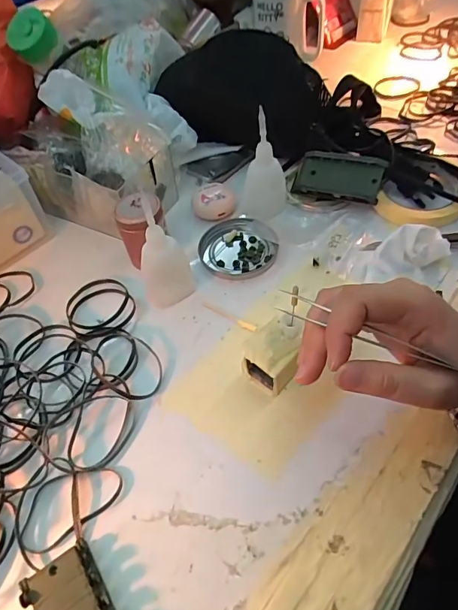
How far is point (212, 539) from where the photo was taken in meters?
0.282

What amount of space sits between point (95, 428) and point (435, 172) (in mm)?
428

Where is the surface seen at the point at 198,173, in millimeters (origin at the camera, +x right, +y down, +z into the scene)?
(-36, -159, 521)

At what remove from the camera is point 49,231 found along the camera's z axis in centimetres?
47.4

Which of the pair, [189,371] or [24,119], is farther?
[24,119]

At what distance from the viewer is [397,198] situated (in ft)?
1.529

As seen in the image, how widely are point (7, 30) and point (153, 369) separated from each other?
39.6cm

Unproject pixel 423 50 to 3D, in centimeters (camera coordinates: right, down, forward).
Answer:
(30.7, -40.3, 68.1)

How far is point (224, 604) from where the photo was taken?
10.23 inches

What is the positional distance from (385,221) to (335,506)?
0.926 ft

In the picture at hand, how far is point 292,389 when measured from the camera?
34.0cm

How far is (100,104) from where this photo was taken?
0.442 meters

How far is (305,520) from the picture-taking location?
28.3cm

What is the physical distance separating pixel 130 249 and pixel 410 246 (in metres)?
0.263

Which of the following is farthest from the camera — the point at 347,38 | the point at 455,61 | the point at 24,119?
the point at 347,38

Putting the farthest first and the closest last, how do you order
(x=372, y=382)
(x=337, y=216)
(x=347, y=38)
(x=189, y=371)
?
(x=347, y=38), (x=337, y=216), (x=189, y=371), (x=372, y=382)

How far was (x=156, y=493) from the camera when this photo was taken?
0.304 m

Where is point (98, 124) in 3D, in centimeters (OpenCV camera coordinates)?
(-13.4, -18.6, 44.3)

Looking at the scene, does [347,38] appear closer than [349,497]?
No

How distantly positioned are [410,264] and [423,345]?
172 millimetres

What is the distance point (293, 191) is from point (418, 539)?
1.160 feet

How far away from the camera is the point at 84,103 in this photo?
45.4 cm

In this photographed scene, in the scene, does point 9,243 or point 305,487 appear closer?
point 305,487
